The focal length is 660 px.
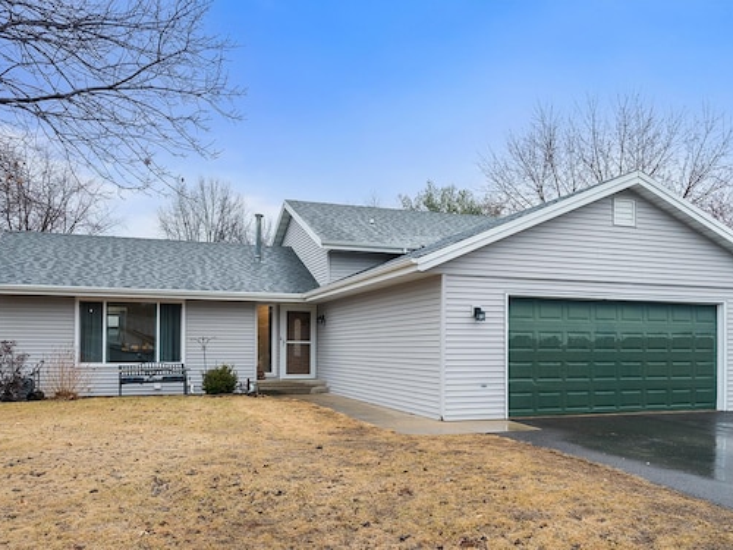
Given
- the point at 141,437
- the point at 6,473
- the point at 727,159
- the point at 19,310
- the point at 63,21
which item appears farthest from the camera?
the point at 727,159

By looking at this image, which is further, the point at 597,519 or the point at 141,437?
the point at 141,437

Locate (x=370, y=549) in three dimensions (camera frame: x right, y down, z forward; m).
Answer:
(0.03, 1.87, 4.51)

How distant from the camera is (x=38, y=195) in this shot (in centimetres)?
629

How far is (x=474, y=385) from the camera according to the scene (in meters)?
10.9

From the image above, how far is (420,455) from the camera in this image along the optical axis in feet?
25.2

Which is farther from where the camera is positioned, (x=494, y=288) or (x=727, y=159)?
(x=727, y=159)

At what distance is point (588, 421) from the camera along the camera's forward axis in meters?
10.7

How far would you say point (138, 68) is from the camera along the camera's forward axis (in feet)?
15.6

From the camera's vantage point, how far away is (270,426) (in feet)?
33.7

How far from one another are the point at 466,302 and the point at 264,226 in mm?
29705

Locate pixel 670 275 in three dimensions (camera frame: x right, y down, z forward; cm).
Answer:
(565, 0, 1211)

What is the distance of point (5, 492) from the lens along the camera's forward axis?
20.2ft

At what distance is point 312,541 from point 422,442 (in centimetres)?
412

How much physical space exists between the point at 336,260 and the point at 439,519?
11612mm

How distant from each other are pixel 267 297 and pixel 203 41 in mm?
11545

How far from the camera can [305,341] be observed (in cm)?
1746

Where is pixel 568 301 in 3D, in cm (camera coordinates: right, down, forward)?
(359, 47, 1168)

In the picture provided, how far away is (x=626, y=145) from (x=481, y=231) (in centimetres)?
2099

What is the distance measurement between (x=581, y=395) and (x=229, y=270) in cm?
971

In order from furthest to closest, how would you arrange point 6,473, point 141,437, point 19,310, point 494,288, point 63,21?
point 19,310 > point 494,288 > point 141,437 > point 6,473 > point 63,21

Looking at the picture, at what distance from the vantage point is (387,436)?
9.14 m

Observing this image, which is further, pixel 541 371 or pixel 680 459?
pixel 541 371
